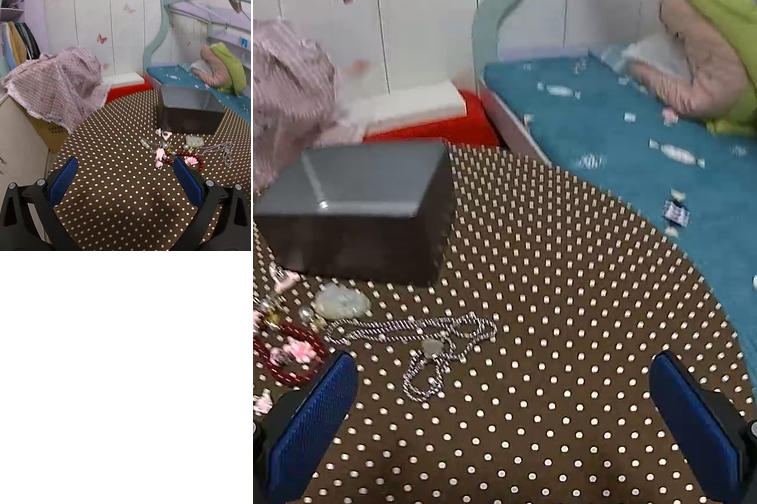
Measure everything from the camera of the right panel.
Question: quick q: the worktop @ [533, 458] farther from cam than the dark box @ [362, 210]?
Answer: no

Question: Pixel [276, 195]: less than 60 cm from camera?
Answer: yes

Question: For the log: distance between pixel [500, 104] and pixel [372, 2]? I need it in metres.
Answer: Somewhere around 0.674 m.

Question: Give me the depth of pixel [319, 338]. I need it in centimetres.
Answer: It's roughly 23.0 cm from the lens.

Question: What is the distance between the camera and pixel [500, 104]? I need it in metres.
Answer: Close to 1.225 m.

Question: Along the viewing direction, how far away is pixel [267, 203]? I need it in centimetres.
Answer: That's 23.4 cm.

